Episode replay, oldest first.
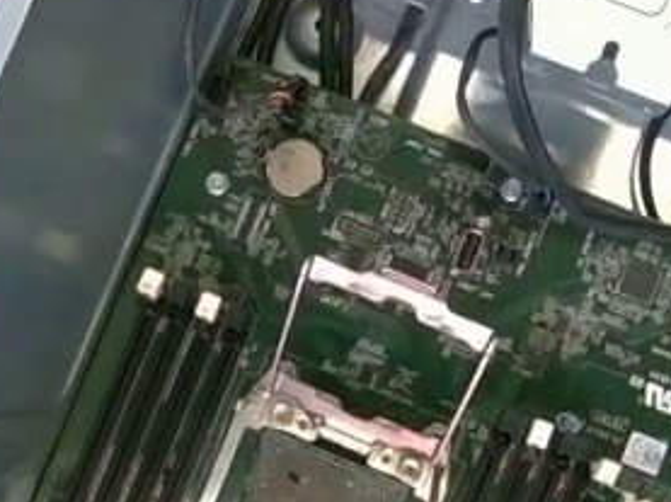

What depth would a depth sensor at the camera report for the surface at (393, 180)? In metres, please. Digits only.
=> 0.331
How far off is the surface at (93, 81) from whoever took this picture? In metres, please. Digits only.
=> 0.246
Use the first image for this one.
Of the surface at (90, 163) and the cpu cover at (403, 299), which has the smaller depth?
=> surface at (90, 163)
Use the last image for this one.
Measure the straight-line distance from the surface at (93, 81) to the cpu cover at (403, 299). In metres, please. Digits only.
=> 0.129
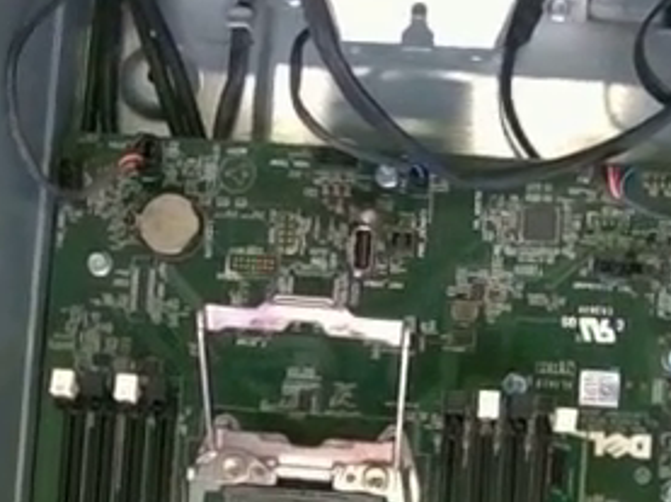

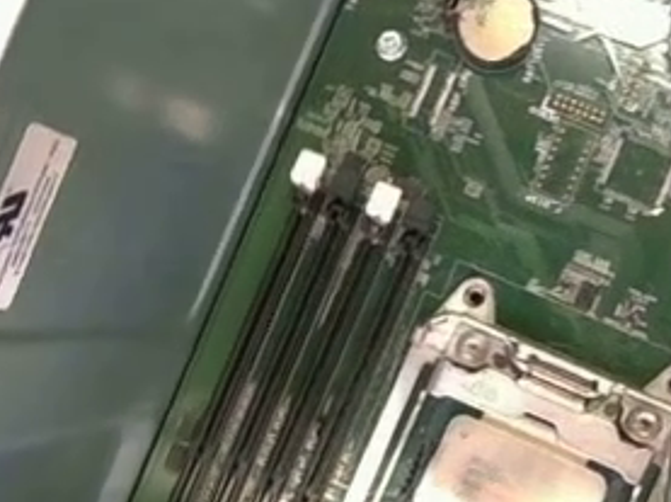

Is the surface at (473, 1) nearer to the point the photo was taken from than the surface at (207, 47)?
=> No.
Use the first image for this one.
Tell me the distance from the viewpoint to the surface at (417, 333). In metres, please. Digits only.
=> 0.324
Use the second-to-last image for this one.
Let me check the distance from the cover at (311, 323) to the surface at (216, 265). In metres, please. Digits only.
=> 0.037
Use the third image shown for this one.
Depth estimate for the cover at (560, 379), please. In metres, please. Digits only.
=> 0.236
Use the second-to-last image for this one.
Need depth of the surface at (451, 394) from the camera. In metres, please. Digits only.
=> 0.307
